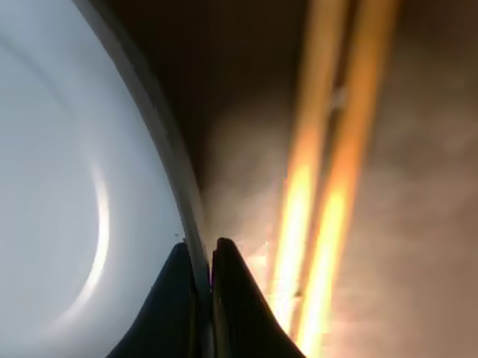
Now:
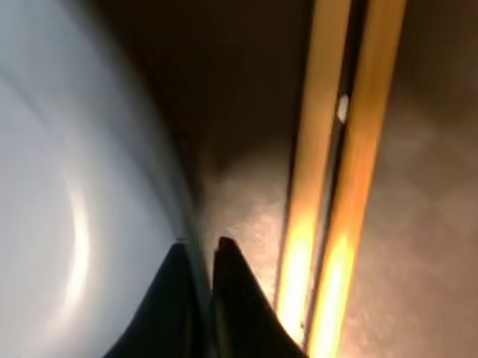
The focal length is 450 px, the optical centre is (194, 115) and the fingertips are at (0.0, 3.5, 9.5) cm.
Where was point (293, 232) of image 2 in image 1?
[292, 183]
